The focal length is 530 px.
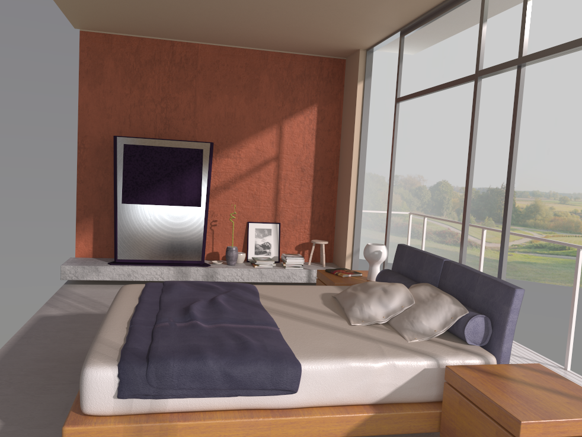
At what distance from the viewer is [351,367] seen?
108 inches

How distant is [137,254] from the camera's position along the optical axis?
6534 millimetres

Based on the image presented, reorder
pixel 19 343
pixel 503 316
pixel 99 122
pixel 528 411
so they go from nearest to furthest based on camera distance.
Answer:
pixel 528 411, pixel 503 316, pixel 19 343, pixel 99 122

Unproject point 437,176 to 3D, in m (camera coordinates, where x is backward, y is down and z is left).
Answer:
(-23.04, -1.82, -6.41)

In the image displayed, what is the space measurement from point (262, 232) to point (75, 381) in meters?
3.92

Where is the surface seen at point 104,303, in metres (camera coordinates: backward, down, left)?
(-5.69, 0.92, 2.02)

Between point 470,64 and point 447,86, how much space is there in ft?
62.9

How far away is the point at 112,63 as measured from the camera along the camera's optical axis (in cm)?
671

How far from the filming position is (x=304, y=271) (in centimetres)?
690

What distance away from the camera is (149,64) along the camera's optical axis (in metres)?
6.81

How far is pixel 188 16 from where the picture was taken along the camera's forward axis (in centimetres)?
576

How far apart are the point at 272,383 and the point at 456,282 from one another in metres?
1.62

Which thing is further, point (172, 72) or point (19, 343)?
point (172, 72)

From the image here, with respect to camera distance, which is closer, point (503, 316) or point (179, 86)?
point (503, 316)

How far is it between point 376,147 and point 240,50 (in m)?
17.9

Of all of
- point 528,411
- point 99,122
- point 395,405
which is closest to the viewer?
point 528,411

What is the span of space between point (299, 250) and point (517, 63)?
14.1 ft

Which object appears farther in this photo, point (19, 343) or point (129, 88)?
point (129, 88)

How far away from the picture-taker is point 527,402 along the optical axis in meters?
2.33

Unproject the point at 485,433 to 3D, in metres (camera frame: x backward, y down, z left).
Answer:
(-2.38, 0.98, -0.88)

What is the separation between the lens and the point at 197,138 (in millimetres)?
7021

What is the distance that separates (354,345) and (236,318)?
0.78 m

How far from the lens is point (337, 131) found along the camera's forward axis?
7.41 metres
